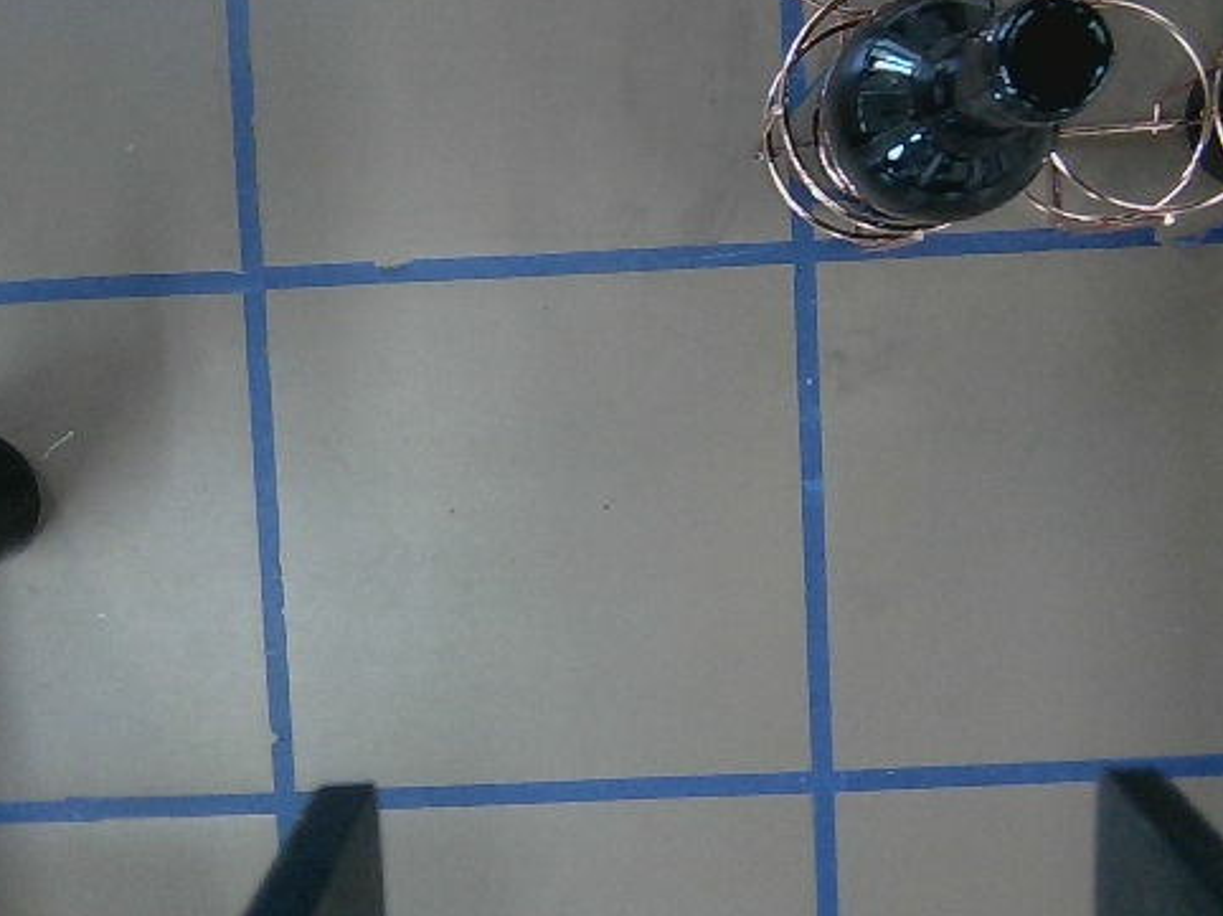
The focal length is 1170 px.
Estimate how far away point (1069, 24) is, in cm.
25.8
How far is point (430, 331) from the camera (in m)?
0.521
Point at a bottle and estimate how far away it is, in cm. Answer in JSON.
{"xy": [950, 92], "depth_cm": 31.5}
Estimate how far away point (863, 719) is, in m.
0.528
